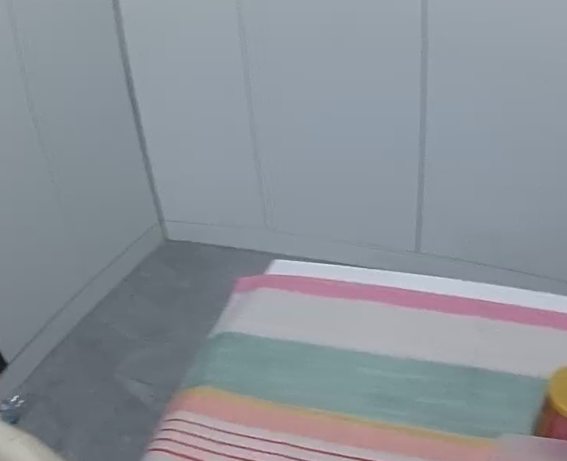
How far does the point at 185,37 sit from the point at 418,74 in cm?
64.9

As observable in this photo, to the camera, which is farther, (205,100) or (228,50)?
(205,100)

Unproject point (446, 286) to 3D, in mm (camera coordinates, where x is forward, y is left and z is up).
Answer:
(546, -195, -63)

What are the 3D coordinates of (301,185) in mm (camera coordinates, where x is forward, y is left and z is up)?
(1357, -49, 128)

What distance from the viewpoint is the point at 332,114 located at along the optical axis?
1210mm

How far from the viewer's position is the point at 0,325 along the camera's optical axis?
1.08m

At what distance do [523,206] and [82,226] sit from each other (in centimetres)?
120.9

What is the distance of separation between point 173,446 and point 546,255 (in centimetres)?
107.6

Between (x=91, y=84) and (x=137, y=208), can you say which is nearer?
(x=91, y=84)

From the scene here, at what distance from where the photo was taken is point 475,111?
3.406 feet

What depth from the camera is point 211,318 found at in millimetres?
1272

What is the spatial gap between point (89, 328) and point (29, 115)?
24.95 inches

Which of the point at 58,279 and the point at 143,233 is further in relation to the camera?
the point at 143,233

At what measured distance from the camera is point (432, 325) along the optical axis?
1.604 feet

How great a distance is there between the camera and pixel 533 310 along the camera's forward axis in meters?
0.49

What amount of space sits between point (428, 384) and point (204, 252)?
1.23 meters

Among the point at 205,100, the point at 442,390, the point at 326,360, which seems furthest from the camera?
the point at 205,100

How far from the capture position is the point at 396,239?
1303mm

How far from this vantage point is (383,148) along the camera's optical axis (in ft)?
3.91

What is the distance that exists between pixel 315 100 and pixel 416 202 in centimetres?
37.3

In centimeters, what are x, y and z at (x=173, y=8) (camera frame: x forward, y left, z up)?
(124.2, 31.9, 64.6)

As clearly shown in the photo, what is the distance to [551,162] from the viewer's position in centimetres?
100.0

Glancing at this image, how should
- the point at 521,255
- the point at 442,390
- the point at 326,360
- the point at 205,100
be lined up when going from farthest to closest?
the point at 205,100, the point at 521,255, the point at 326,360, the point at 442,390
